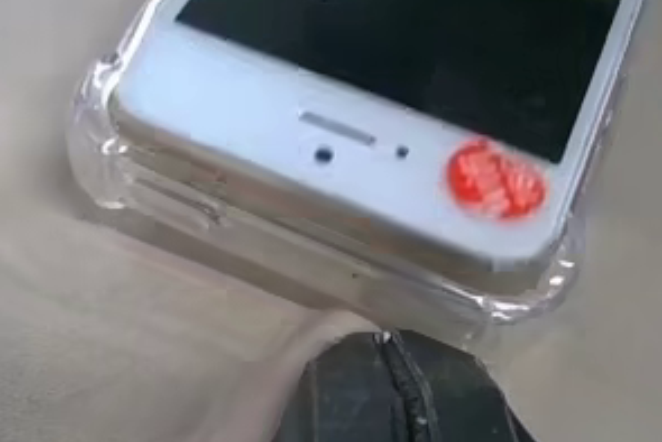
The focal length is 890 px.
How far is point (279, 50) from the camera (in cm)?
11.0
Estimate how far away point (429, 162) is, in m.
0.106
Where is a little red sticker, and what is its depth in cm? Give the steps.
Pixel: (494, 185)
Endpoints: (450, 159), (538, 208)
Apparent size = sqrt((538 - 450)^2 + (208 - 159)^2) = 101 px
Physical size: about 1.2 cm
Depth = focal length * physical size / apparent size = 890 * 1.2 / 101 = 10.6 cm
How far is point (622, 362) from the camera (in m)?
0.115
